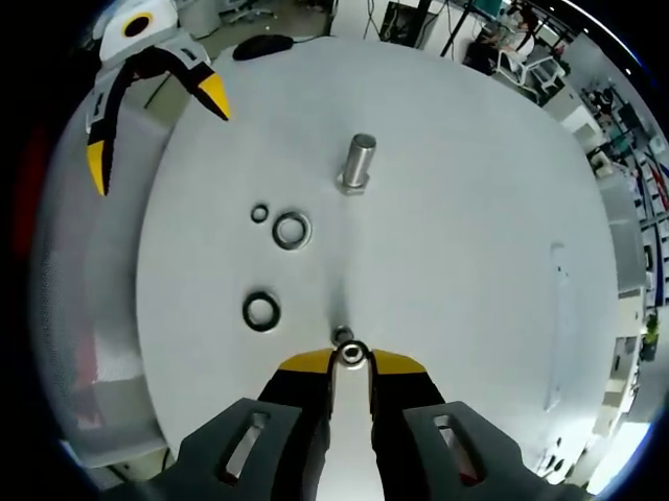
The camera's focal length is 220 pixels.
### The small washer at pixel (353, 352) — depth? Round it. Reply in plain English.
The estimated depth of the small washer at pixel (353, 352) from the camera is 12cm.

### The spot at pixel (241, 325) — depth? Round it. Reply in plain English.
The estimated depth of the spot at pixel (241, 325) from the camera is 17cm.

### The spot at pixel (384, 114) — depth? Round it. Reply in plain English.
The estimated depth of the spot at pixel (384, 114) from the camera is 24cm.

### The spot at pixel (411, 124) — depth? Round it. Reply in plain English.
The estimated depth of the spot at pixel (411, 124) from the camera is 24cm.

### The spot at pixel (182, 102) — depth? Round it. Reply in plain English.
The estimated depth of the spot at pixel (182, 102) from the camera is 22cm.

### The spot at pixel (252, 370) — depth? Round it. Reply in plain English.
The estimated depth of the spot at pixel (252, 370) from the camera is 17cm.

